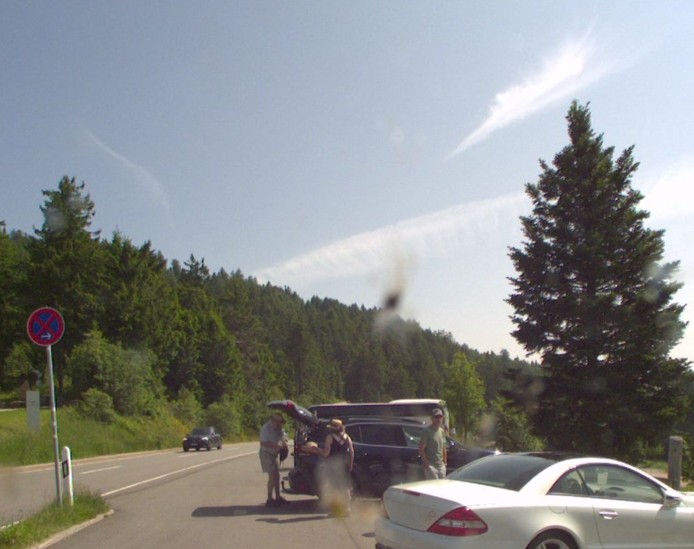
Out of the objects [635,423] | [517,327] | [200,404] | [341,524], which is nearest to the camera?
[341,524]

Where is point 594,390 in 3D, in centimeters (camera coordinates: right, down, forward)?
(692, 318, 1764)

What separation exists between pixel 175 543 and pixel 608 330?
15.8 meters

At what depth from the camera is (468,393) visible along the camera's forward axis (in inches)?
1046

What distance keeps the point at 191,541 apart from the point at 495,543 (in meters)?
4.53

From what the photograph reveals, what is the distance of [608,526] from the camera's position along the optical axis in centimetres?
555

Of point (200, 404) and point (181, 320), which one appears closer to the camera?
point (200, 404)

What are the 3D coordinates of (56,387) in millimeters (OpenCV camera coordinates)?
(-32233, 12365, 70752)

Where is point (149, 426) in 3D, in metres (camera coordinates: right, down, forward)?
(-16.61, 12.52, 52.96)

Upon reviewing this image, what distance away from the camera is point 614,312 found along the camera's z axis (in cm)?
1866

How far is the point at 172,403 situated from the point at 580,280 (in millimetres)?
51920

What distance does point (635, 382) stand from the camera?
58.6 ft

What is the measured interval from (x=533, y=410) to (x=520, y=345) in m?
2.79

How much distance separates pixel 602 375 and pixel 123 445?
110 feet

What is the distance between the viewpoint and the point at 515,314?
2283 centimetres

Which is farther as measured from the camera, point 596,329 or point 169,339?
point 169,339

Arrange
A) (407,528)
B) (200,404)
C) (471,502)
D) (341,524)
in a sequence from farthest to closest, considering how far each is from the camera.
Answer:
(200,404) > (341,524) > (407,528) > (471,502)

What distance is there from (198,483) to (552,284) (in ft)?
39.9

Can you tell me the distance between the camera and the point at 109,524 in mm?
9370

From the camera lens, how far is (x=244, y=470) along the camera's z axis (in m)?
20.1

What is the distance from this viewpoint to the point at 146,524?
30.6 feet

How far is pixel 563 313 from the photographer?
1936 cm

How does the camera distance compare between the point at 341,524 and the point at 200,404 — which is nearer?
the point at 341,524
